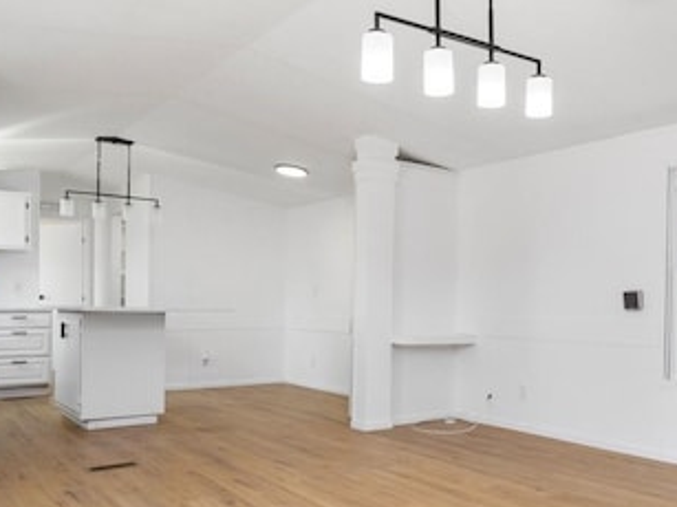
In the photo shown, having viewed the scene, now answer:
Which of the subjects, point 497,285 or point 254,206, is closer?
point 497,285

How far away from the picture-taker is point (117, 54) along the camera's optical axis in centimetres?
482

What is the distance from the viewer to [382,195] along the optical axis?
6149 mm

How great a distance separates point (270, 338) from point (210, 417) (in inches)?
116

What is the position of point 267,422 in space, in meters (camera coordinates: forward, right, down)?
(6.54, -0.61, 1.54)

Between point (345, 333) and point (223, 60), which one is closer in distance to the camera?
point (223, 60)

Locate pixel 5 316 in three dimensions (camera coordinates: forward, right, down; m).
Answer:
(8.19, -3.51, 0.70)

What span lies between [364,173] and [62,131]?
294 centimetres

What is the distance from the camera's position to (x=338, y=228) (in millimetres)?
8849

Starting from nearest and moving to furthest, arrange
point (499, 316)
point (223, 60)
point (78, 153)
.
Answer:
point (223, 60) → point (499, 316) → point (78, 153)

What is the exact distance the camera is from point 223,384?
9254mm

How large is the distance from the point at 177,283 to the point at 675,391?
6.25 metres

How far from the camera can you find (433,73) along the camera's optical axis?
275 centimetres

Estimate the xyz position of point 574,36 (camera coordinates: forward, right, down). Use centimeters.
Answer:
(383, 129, -117)

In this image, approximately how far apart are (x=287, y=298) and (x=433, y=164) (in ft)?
12.5

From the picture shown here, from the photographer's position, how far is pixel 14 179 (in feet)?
28.8

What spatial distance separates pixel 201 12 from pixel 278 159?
3301 mm

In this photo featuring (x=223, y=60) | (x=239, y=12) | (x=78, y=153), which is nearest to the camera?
(x=239, y=12)

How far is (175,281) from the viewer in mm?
9116

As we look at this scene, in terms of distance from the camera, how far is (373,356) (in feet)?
19.7

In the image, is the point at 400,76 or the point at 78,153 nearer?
the point at 400,76

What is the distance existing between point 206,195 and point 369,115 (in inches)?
164

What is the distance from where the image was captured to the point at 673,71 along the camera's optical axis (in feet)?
13.0
